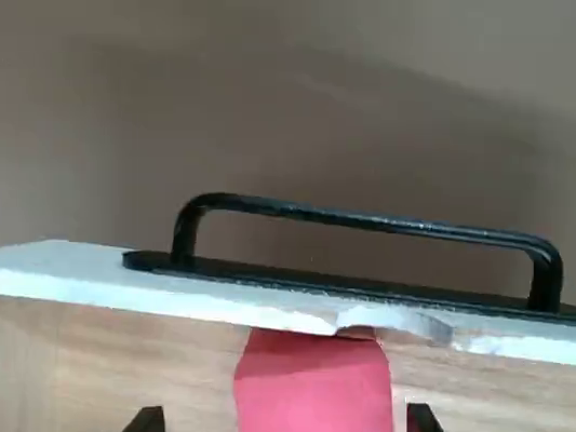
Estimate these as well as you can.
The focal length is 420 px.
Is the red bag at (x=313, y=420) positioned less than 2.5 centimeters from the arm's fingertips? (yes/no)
yes
